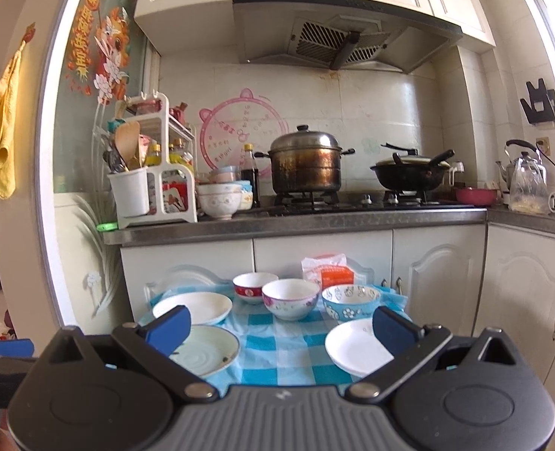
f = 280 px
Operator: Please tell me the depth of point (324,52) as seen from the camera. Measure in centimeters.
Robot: 103.3 centimetres
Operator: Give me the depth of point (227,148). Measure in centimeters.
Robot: 118.5 centimetres
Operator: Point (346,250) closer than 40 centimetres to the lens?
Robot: nope
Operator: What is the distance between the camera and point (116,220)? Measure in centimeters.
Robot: 79.6 centimetres
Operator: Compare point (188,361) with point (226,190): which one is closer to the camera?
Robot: point (188,361)
